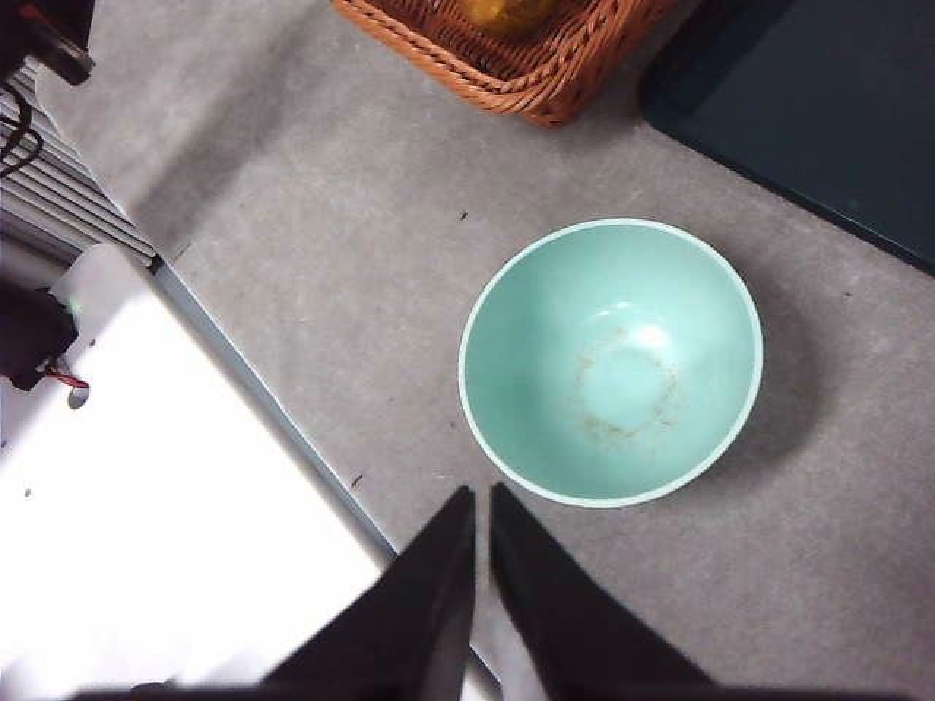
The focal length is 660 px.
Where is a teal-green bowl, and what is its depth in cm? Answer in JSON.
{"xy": [611, 357], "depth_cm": 31.2}
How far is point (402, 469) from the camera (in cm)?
33.7
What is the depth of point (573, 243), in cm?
28.1
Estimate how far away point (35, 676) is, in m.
0.378
